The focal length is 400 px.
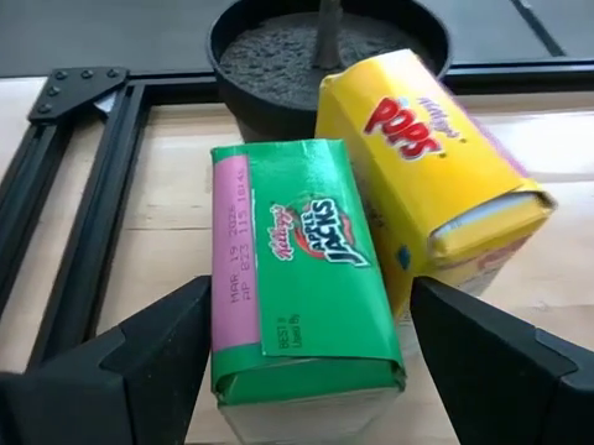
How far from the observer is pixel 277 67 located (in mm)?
213

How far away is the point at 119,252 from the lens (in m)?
0.242

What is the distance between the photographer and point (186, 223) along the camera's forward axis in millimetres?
256

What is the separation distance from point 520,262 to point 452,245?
6.62 inches

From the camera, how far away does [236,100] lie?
0.185m

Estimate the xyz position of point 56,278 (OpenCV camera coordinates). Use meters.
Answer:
(-0.129, 0.030, 0.208)

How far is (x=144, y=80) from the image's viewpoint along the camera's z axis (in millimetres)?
313

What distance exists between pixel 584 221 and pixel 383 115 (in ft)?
0.690

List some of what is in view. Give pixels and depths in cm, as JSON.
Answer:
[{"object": "yellow box", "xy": [427, 147], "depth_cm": 11.4}]

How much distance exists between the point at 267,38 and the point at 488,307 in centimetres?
19.7

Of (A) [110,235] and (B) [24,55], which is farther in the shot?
(B) [24,55]

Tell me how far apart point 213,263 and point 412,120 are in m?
0.071

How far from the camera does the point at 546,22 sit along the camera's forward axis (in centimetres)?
213.0

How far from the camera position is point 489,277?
5.20 inches

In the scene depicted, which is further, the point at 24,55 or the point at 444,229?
the point at 24,55

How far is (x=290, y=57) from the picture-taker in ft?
0.718

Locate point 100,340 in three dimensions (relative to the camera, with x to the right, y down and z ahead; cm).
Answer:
(-3.3, 2.0, 6.6)

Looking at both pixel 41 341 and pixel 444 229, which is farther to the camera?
pixel 41 341
